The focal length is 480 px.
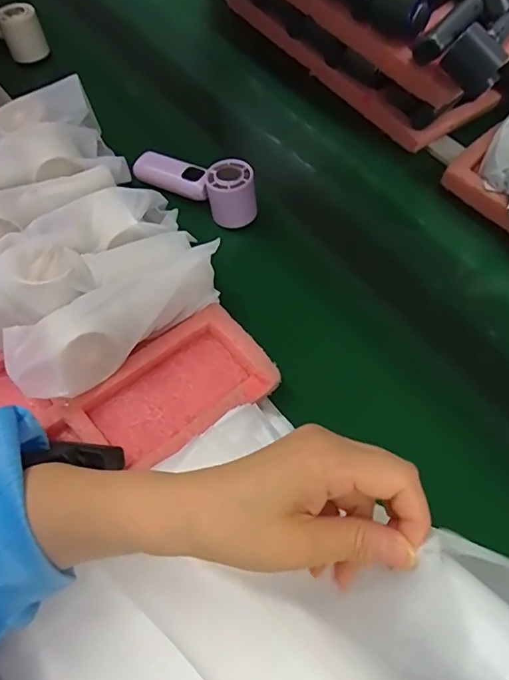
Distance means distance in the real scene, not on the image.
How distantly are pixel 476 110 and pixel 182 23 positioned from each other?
88.6 centimetres

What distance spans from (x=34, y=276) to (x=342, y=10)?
53.2 cm

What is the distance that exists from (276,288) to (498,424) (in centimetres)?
28.5

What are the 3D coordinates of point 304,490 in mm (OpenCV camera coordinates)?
(23, 70, 223)

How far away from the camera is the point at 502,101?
694 mm

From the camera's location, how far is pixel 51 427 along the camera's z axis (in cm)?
40.0

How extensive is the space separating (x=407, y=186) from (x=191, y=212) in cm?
28.8

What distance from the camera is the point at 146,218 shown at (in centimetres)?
46.9

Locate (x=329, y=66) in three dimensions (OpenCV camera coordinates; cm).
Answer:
(10.9, -40.0, 70.1)

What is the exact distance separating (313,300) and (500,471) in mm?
275

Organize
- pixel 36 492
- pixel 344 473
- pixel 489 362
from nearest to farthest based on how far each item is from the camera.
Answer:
pixel 344 473, pixel 36 492, pixel 489 362

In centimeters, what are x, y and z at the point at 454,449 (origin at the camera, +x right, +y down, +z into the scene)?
(22.5, 12.4, 53.9)

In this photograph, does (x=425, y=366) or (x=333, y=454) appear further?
(x=425, y=366)

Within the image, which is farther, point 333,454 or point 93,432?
point 93,432

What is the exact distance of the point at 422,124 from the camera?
62.7 centimetres

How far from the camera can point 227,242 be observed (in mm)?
549

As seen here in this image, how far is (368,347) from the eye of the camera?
1.841 ft

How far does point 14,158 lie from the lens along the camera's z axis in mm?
483

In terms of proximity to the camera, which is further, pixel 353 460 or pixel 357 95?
pixel 357 95

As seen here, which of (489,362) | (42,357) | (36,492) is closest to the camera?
(36,492)

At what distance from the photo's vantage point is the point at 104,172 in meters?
0.498

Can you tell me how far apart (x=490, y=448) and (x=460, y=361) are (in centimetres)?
9.9

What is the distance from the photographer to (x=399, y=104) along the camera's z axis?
64.2 cm
